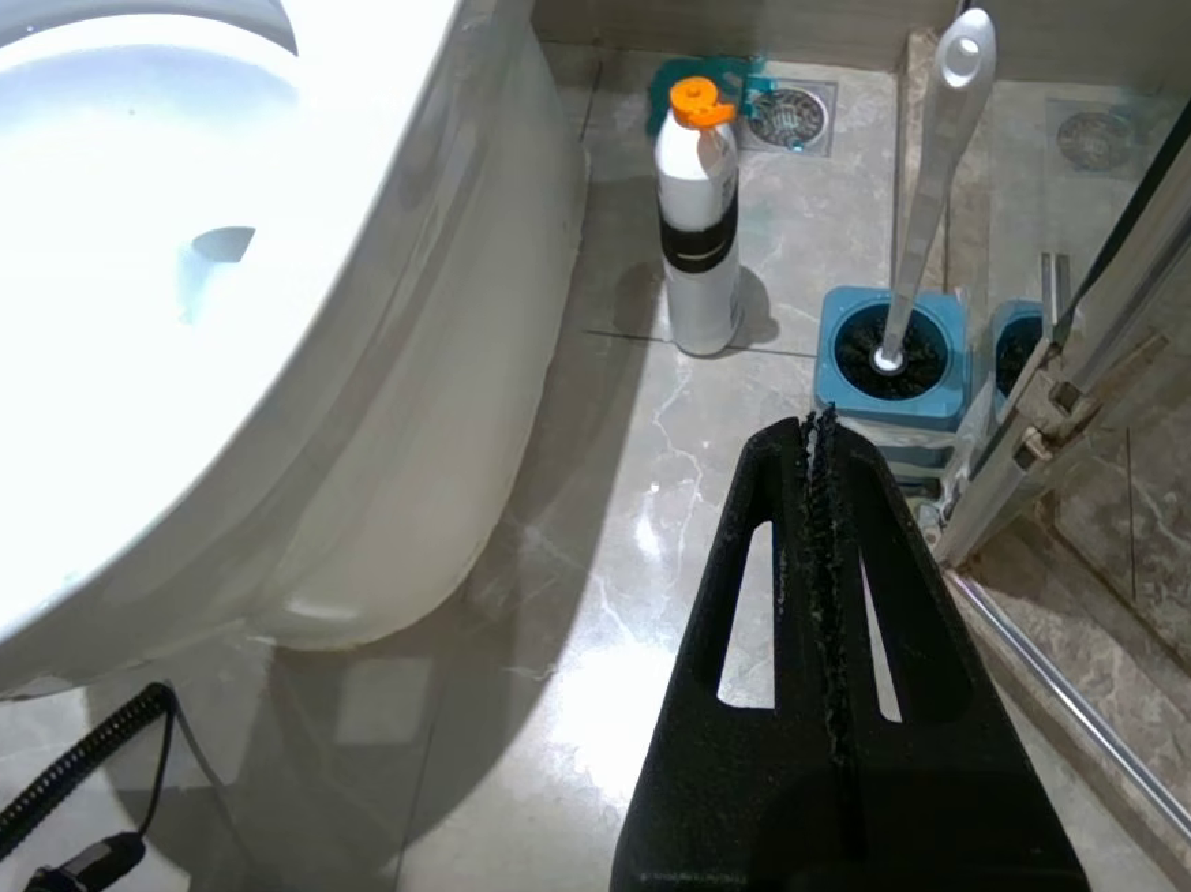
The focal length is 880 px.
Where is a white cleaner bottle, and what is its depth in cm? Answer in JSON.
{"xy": [695, 141], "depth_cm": 60.0}
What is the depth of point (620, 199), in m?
0.87
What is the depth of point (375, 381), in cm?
44.8
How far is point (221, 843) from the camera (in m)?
0.66
